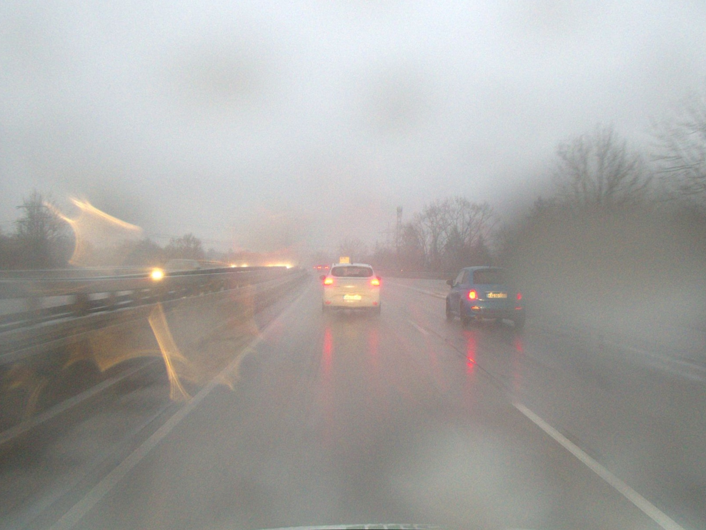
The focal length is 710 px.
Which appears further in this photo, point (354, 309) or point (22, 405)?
point (354, 309)

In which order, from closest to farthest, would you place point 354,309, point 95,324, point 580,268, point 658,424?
1. point 658,424
2. point 95,324
3. point 580,268
4. point 354,309

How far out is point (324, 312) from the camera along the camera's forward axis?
19577mm

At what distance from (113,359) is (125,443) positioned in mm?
4018

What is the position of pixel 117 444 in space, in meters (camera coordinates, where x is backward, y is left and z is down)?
(-6.10, 2.00, 1.45)

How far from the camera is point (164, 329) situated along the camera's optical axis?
1387cm

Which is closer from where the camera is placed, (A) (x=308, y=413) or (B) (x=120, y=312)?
(A) (x=308, y=413)

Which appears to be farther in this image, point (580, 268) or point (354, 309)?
point (354, 309)

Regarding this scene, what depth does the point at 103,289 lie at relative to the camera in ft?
32.9

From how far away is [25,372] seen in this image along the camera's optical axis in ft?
30.3

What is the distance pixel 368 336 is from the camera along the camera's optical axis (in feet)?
64.2

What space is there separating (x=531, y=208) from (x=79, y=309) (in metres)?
10.9

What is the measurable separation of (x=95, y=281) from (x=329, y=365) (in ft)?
31.7

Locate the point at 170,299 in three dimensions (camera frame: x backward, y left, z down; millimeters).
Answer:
(-15763, 4021, 722)

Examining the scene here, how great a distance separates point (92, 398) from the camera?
7716mm

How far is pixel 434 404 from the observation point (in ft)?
25.4

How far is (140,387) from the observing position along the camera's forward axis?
8604mm

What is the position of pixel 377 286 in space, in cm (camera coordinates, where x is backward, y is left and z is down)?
(-1967, -69, 56)

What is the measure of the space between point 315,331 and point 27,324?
11322 millimetres

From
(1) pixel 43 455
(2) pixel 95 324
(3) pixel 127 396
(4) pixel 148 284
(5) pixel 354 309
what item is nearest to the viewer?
(1) pixel 43 455

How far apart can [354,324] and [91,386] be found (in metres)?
11.6

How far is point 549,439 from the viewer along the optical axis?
6.46m

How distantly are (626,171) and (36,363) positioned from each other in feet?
100
